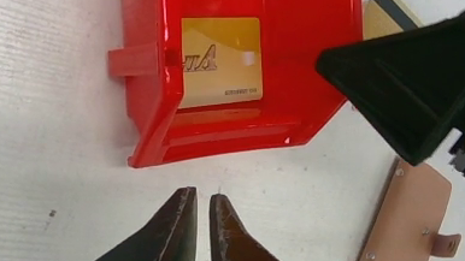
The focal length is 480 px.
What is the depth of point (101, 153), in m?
0.271
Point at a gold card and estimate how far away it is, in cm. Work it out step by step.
Position in the image: (222, 47)
Endpoints: (221, 18), (221, 102)
Apparent span = 102 − 18 = 84 px
Actual span ≈ 5.1 cm
Distance = focal length × actual span ÷ apparent span = 480 × 5.1 ÷ 84 = 29.1 cm
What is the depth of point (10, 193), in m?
0.248
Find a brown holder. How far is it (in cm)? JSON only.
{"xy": [404, 238], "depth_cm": 39.9}
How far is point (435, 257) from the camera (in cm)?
45.0
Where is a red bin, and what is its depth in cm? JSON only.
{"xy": [307, 7], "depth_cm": 27.8}
